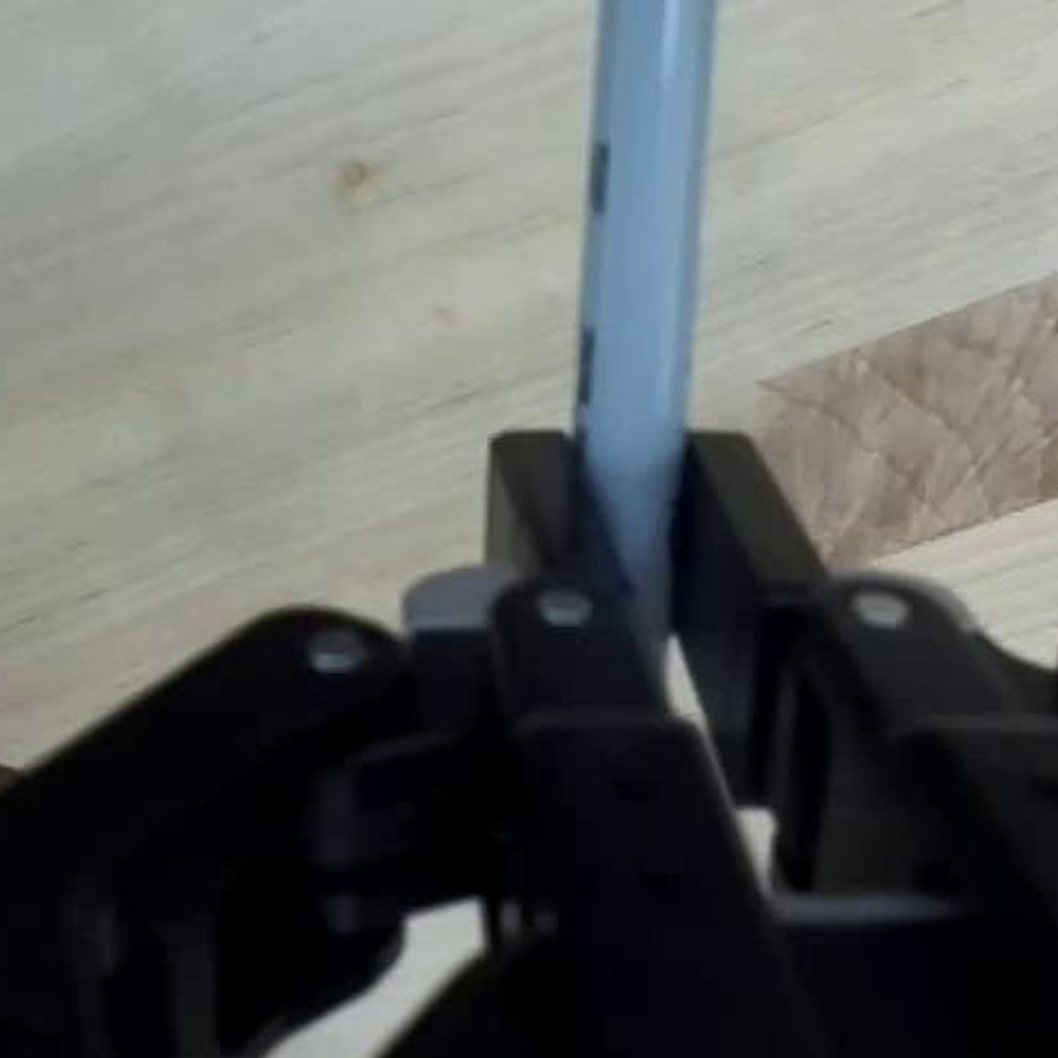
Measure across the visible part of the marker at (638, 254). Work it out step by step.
Actual size ≈ 1.1 cm
Edges: (583, 251), (700, 258)
Size in the image = √((700 − 583)² + (258 − 251)²) = 117 px
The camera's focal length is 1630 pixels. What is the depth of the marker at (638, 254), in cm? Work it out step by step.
Depth = focal length × actual size ÷ size in the image = 1630 × 1.1 ÷ 117 = 15.3 cm
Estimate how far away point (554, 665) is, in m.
0.119
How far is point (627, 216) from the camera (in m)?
0.157
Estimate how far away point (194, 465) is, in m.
0.323
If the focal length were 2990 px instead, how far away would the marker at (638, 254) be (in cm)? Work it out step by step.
Depth = focal length × actual size ÷ size in the image = 2990 × 1.1 ÷ 117 = 28.1 cm
